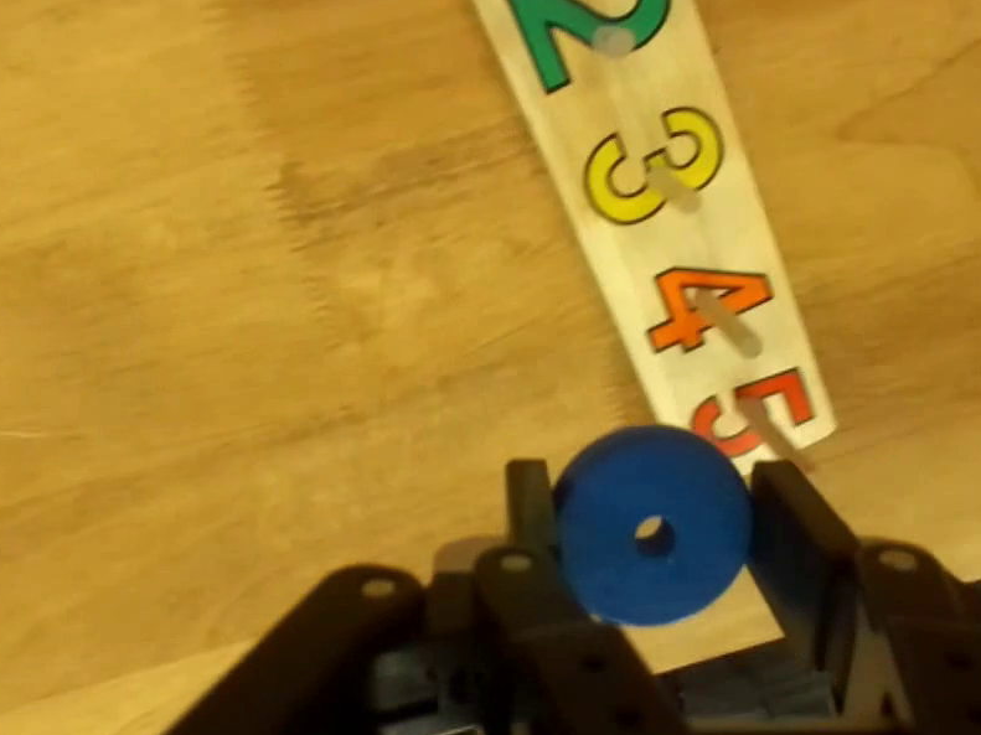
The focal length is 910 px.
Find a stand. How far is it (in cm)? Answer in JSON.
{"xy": [578, 160], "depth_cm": 26.1}
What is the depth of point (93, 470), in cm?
29.1
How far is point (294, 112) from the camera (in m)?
0.252
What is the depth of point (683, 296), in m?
0.282
